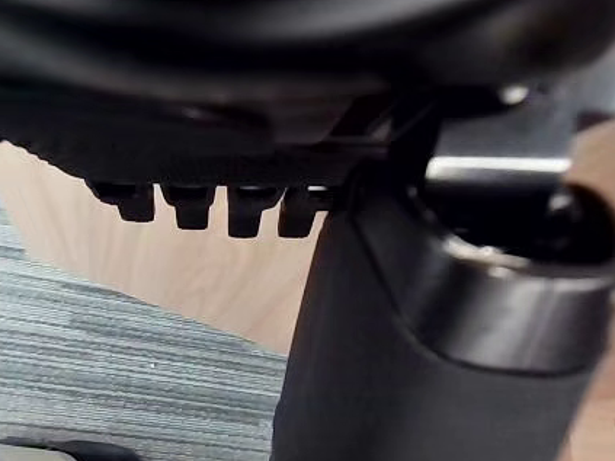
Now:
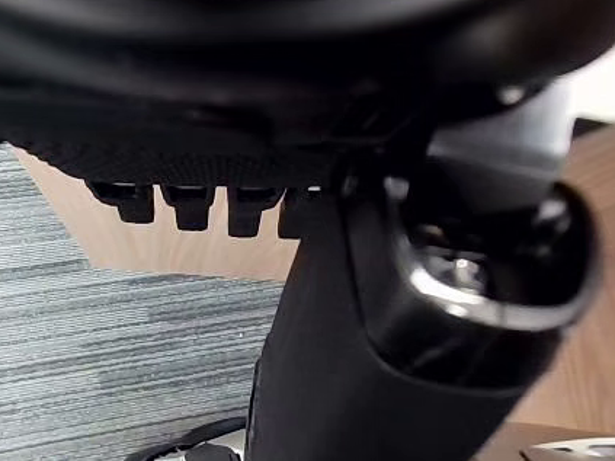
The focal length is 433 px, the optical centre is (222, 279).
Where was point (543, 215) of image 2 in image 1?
on the gripper
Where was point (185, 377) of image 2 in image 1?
[84, 390]
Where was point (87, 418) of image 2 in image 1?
out of view
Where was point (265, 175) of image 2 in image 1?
on the gripper
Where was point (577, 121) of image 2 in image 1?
on the gripper
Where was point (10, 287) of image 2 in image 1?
out of view
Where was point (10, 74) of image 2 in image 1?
on the gripper
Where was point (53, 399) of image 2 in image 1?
out of view
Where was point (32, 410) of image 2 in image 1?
out of view
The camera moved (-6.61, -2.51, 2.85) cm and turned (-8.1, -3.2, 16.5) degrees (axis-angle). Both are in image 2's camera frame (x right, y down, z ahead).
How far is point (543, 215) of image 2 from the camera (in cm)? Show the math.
Match in image 1: it moves with the camera, so can't triangulate
Estimated depth: about 5.1 cm
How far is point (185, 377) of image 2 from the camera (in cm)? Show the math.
Match in image 1: (84, 390)
Lens distortion: small
Corrected for the turn = (84, 390) rotated by (8.1, 3.2, -16.5) degrees = (140, 356)
Disparity in x = 140 - 185 = -45 px
Pixels from centre = 140 - 222 = -82 px
Depth = (focal length * move right - pixels from centre * move ahead) / disparity = (433 * (-6.61) - (-82) * 2.85) / (-45) = (-2862.13 - (-233.7)) / (-45) = -2628.43 / (-45) = 58.4 cm
